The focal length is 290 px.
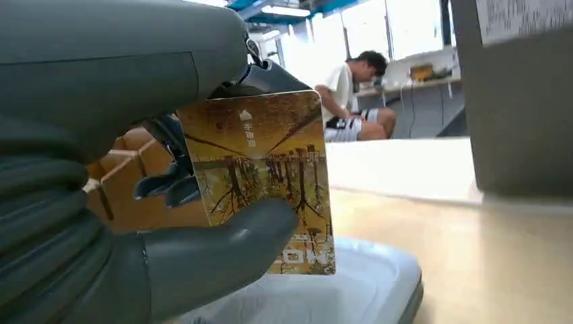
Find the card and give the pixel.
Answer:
(261, 179)

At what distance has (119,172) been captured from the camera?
18.3 centimetres

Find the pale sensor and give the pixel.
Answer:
(351,283)
